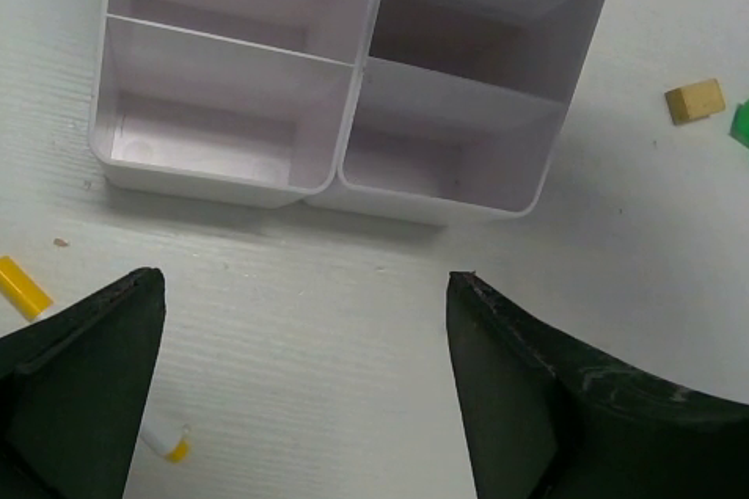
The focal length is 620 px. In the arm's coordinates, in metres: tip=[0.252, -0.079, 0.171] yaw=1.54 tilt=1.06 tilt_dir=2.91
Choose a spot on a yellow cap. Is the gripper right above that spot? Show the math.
Yellow cap: pixel (24, 294)
Spot straight below the gripper: (208, 294)
Gap right in the image ≈ -0.082 m
Gap up in the image ≈ -0.001 m
Image right, in the arm's axes = (cos(yaw), sin(yaw)) = (cos(1.54), sin(1.54)) = (0.031, 1.000)
Image up, in the arm's axes = (-sin(yaw), cos(yaw)) = (-1.000, 0.031)
Move = gap right × image right + gap up × image up = -0.082 × (0.031, 1.000) + (-0.001) × (-1.000, 0.031) = (-0.002, -0.082) m
Target = tip + move = (0.252, -0.079) + (-0.002, -0.082) = (0.250, -0.161) m
Distance to move = √((-0.002)² + (-0.082)²) = 0.082 m
Lined up (within 0.02 m)? 0.082 ≥ 0.02, so no
